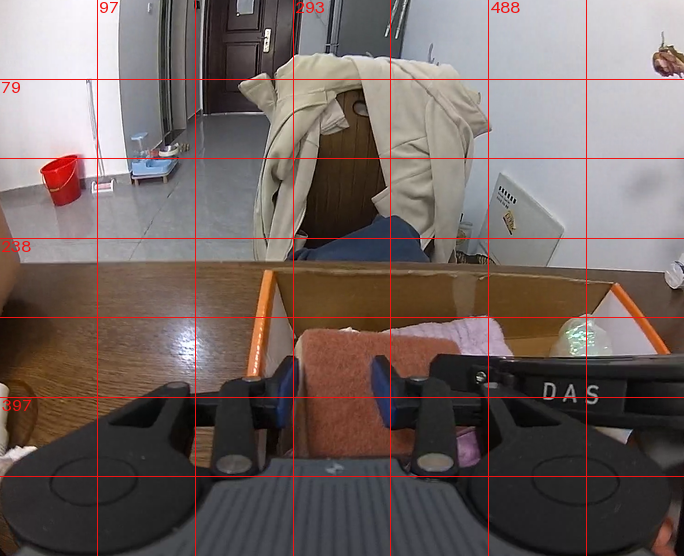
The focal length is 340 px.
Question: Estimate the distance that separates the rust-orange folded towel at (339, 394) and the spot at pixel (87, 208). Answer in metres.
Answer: 2.400m.

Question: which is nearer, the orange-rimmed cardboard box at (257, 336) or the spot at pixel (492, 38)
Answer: The orange-rimmed cardboard box at (257, 336).

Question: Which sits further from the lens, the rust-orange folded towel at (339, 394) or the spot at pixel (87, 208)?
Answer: The spot at pixel (87, 208).

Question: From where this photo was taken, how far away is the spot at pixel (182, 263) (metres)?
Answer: 0.320m.

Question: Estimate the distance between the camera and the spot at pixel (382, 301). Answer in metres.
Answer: 0.242m.

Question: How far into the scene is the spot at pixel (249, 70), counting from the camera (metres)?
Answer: 3.464m.

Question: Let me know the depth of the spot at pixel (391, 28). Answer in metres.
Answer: 2.057m.

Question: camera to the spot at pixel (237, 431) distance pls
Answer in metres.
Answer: 0.071m.

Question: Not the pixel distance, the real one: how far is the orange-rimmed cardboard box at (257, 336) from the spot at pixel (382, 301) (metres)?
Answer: 0.101m.

